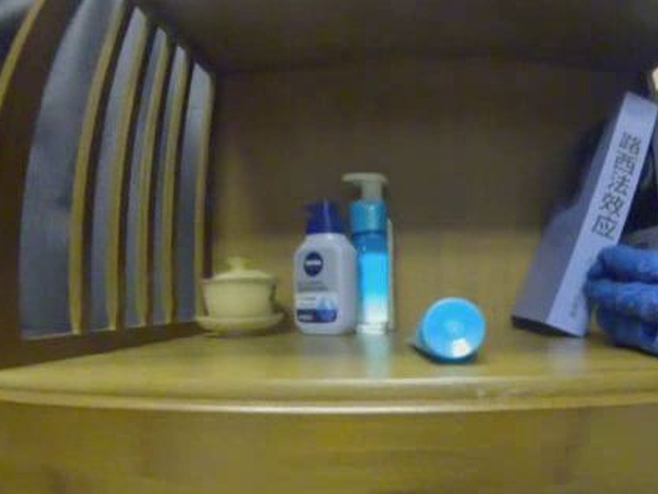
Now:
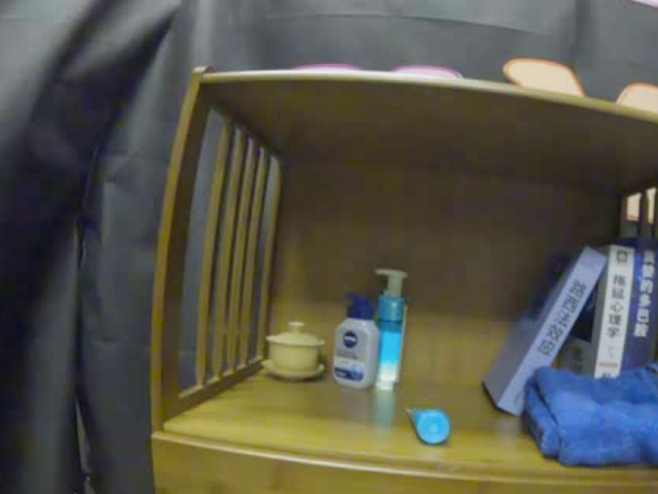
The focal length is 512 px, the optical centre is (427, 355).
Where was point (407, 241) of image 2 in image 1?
[382, 149]
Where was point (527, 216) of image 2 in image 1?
[532, 101]
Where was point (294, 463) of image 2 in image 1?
[174, 413]
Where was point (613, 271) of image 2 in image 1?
out of view
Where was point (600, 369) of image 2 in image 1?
out of view
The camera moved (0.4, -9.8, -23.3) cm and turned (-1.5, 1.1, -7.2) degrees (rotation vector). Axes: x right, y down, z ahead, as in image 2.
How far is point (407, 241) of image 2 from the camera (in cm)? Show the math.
Match in image 1: (382, 149)
Lens distortion: too large to triangulate
Depth by eye ~ 76.5 cm
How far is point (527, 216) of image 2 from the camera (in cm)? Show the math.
Match in image 1: (532, 101)
Lens distortion: too large to triangulate
Depth by eye ~ 76.5 cm
